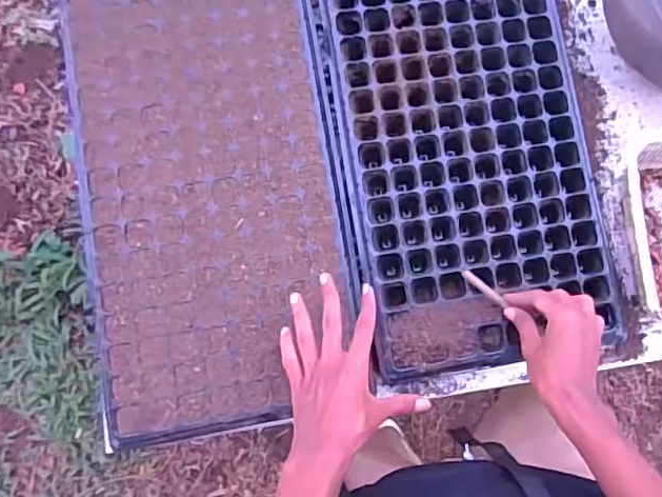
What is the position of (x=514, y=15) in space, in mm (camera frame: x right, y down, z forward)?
(224, -282, 678)

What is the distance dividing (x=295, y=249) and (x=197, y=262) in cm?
10.4

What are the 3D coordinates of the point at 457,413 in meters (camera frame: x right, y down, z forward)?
(0.306, 0.390, 1.354)

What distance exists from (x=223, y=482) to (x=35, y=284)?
621 mm

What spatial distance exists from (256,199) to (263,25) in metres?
0.20

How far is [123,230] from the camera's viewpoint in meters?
0.68

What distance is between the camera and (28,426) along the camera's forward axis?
1.49 metres

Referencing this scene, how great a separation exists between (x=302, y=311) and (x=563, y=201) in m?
0.31

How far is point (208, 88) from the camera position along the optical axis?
70.1 cm

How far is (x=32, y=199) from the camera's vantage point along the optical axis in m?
1.53

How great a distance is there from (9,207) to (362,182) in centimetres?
114.5

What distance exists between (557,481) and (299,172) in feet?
1.36

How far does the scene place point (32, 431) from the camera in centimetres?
148.2

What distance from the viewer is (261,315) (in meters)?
0.66

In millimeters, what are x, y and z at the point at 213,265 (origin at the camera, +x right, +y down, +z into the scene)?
(-118, 19, 669)

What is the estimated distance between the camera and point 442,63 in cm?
67.7

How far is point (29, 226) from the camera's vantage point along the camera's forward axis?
1.54 meters

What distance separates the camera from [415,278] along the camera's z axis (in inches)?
25.09
